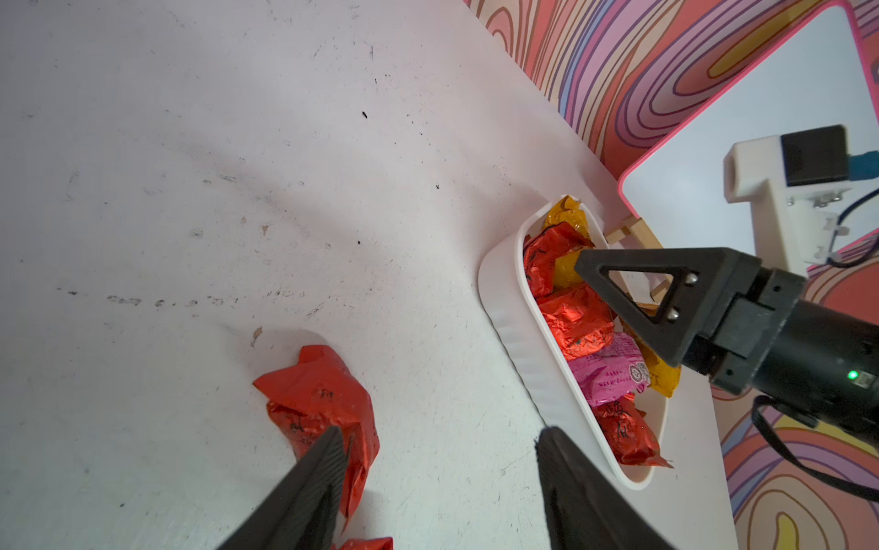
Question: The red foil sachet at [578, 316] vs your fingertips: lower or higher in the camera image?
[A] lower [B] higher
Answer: [B] higher

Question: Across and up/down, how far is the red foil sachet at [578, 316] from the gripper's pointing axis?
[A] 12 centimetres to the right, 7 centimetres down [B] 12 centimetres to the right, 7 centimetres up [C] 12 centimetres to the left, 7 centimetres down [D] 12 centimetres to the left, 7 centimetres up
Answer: [A] 12 centimetres to the right, 7 centimetres down

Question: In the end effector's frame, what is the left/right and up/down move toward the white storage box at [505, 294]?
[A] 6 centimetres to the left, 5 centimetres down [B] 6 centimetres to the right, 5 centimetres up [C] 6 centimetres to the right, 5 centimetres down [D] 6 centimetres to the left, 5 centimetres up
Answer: [C] 6 centimetres to the right, 5 centimetres down

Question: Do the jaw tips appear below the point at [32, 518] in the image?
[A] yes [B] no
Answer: [B] no

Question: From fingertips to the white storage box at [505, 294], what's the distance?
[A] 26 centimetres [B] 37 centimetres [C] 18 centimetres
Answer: [C] 18 centimetres

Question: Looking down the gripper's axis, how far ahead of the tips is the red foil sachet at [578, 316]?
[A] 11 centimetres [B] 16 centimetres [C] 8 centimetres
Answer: [B] 16 centimetres

